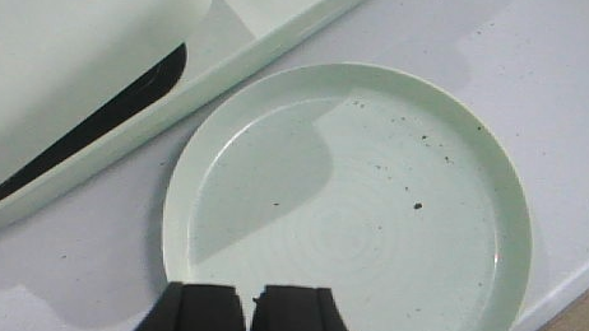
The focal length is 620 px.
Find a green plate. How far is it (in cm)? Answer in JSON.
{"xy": [353, 180], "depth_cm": 33.8}
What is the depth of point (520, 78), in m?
0.36
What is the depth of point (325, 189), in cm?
33.8
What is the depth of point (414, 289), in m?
0.32
